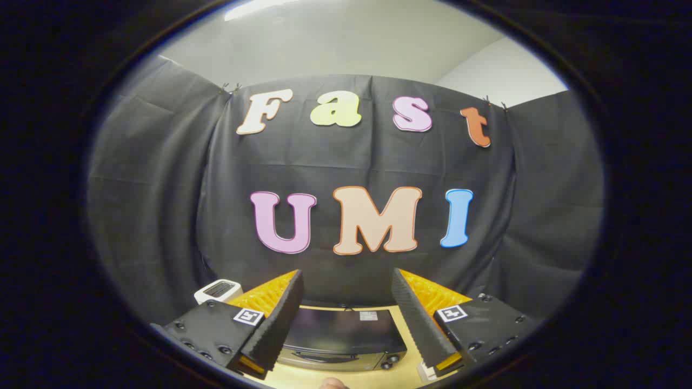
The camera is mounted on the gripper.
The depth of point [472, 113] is 0.714 m.
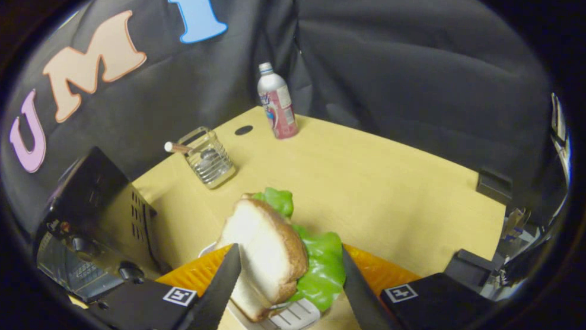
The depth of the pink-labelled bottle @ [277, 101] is 0.395 m.
